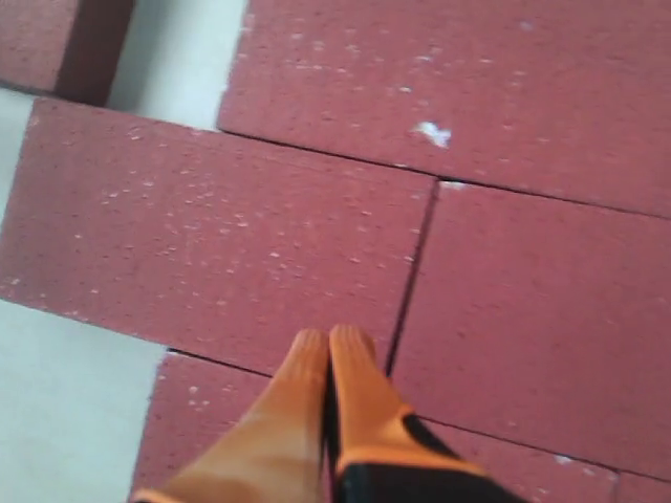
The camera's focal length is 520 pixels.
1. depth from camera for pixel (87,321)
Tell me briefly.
The range from the camera to pixel (87,321) is 29.5 centimeters.
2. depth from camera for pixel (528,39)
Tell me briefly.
The range from the camera to pixel (528,39) is 25.1 centimeters.
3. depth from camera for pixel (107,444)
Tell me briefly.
The range from the camera to pixel (107,444) is 34.1 centimeters.
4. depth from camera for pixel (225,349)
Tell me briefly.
The range from the camera to pixel (225,349) is 27.8 centimeters.
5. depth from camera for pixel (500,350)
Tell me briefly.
The range from the camera to pixel (500,350) is 25.0 centimeters.
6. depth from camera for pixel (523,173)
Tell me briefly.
The range from the camera to pixel (523,173) is 25.1 centimeters.
